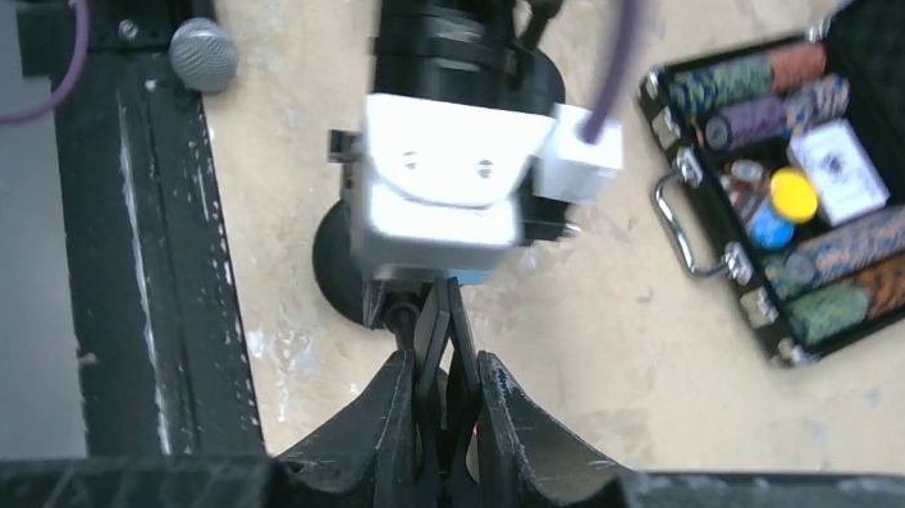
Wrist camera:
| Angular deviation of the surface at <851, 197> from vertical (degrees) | 86 deg |
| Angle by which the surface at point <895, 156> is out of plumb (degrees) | 63 deg |
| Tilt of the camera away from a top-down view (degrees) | 23 deg |
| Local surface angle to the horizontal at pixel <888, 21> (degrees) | 71 deg |
